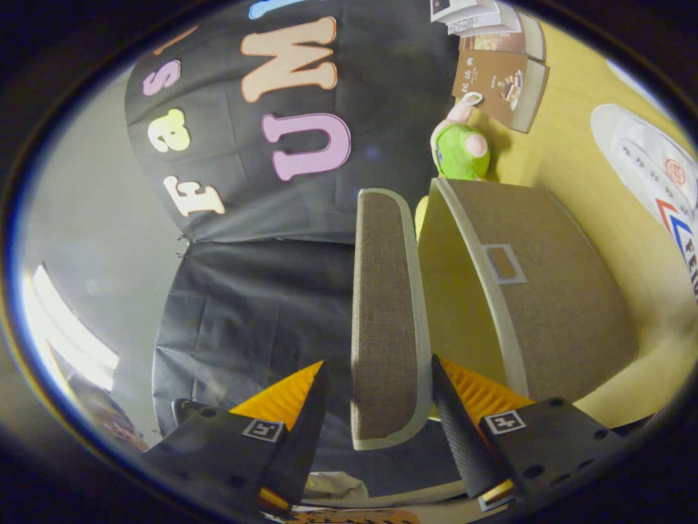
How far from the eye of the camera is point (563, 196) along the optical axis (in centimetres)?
19.9

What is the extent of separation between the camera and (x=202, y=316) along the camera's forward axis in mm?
1020

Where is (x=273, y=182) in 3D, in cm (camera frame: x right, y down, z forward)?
(-33.3, -38.8, 93.5)

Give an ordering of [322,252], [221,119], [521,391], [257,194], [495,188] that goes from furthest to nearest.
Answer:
[322,252], [257,194], [221,119], [495,188], [521,391]

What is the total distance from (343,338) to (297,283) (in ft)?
1.18

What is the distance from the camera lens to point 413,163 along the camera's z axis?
2.565ft

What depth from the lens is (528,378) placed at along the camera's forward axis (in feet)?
0.29

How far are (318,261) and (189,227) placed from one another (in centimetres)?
90.0

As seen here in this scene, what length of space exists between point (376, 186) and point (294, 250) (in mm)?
551

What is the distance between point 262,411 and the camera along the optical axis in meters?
0.08

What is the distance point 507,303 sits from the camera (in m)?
0.12

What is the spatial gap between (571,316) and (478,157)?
333mm

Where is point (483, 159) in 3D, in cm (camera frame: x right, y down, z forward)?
(22.5, -21.0, 32.9)

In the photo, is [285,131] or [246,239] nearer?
[285,131]

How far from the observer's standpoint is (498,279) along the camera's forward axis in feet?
0.43

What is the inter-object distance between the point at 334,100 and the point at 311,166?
0.32m

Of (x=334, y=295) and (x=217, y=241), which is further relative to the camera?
(x=217, y=241)

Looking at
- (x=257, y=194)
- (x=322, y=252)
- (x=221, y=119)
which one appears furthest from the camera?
(x=322, y=252)

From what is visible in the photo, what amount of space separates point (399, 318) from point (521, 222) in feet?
0.50

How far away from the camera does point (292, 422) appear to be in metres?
0.07

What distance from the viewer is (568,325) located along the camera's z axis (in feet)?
0.34

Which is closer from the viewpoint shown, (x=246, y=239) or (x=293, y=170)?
(x=293, y=170)

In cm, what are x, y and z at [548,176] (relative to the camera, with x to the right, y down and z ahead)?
(26.5, -14.1, 21.9)
